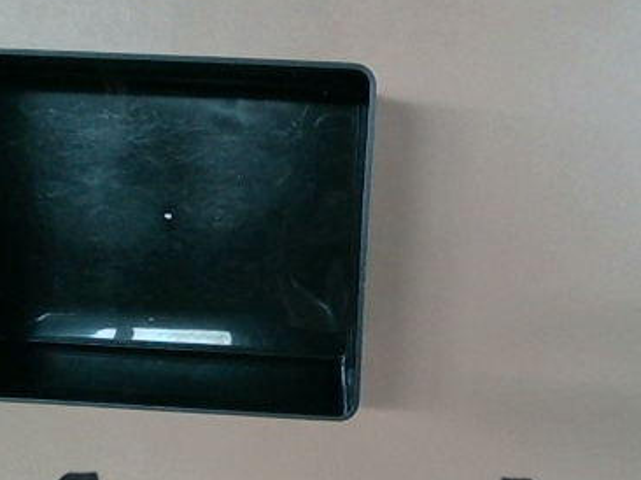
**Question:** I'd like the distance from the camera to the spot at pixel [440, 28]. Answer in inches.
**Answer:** 20.5

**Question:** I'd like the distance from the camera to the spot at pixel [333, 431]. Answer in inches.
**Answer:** 22.8

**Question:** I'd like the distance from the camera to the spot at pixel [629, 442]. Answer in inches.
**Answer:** 22.0

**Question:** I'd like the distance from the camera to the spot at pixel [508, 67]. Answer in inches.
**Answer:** 20.5

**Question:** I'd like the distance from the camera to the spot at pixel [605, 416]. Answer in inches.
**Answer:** 21.9

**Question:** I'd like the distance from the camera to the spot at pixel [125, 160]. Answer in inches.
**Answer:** 21.8

